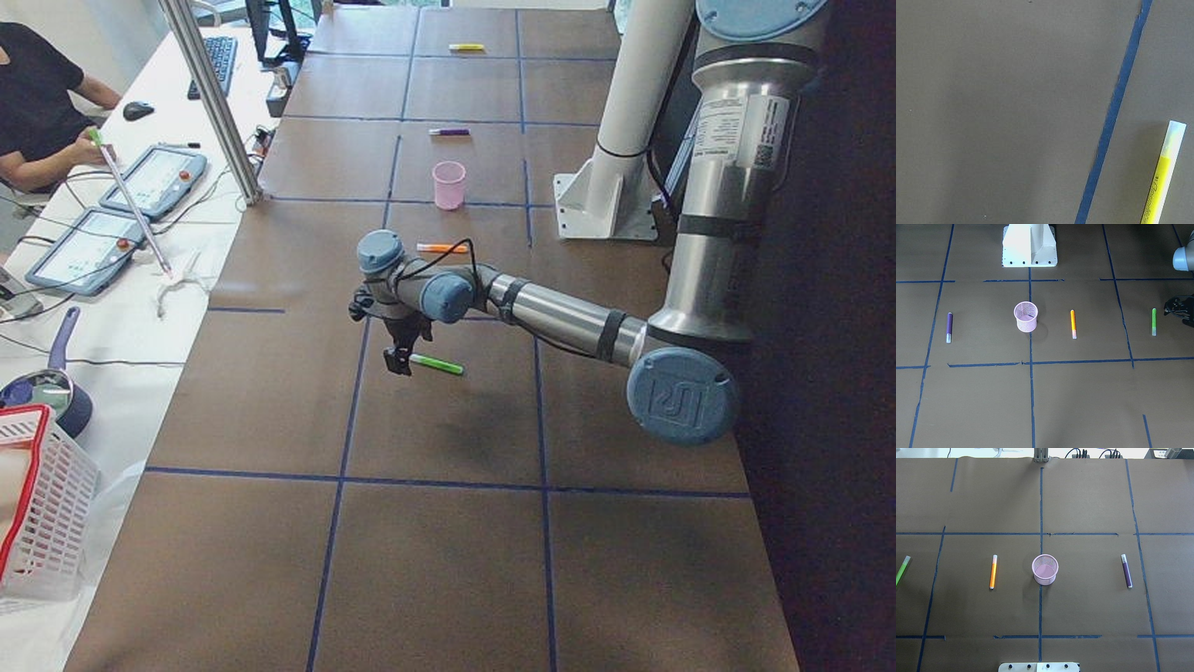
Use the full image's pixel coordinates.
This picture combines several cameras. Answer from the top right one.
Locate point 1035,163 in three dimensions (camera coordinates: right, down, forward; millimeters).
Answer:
(-10, 51, 355)

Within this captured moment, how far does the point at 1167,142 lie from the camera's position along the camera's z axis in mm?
331

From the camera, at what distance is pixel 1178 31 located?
0.341 m

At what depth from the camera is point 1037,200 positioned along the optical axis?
355mm

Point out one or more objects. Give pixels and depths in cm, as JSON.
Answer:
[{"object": "yellow pen", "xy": [1160, 187], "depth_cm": 33.2}]

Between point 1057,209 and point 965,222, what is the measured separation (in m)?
0.095

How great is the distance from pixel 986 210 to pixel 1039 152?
79mm

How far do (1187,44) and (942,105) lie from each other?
0.816 ft

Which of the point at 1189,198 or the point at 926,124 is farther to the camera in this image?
the point at 926,124

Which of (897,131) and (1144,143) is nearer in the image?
(1144,143)

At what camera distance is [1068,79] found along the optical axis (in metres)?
0.352

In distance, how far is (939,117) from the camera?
0.366m

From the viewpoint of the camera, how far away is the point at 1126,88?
0.346 meters

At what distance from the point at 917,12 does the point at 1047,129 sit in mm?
177

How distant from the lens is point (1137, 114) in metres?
0.344

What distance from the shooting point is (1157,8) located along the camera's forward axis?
343 mm

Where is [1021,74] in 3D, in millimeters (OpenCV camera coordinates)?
(-23, -37, 357)

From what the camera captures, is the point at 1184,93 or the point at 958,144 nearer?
the point at 1184,93
